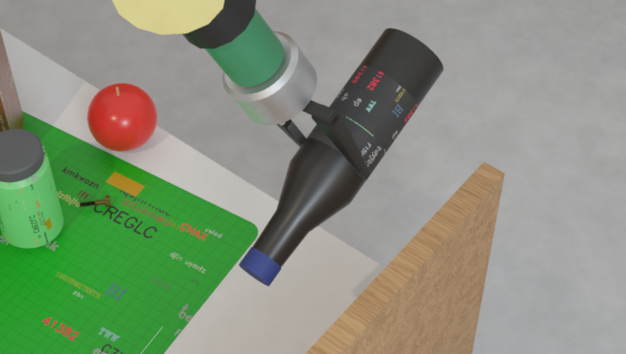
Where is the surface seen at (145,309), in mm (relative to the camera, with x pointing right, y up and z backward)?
(-156, -123, -1130)

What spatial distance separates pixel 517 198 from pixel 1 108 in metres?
1.054

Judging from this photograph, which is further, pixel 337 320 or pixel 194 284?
pixel 194 284

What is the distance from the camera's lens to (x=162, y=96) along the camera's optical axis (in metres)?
2.160

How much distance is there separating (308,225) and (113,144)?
0.327 metres

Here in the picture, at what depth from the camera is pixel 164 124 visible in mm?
2117

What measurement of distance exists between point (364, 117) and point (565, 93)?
1.262m

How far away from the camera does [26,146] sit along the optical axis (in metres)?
1.108

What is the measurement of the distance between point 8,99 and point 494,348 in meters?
0.905

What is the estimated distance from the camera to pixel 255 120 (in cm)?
90.3

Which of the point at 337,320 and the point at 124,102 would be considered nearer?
the point at 337,320

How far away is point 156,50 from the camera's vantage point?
2.236 m

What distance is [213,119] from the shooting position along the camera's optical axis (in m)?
2.124

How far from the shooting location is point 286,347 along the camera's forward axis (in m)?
1.103

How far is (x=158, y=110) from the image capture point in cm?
213.8

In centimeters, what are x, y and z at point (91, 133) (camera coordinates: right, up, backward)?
(-22.5, 4.5, -123.5)

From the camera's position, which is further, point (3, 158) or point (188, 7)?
point (3, 158)
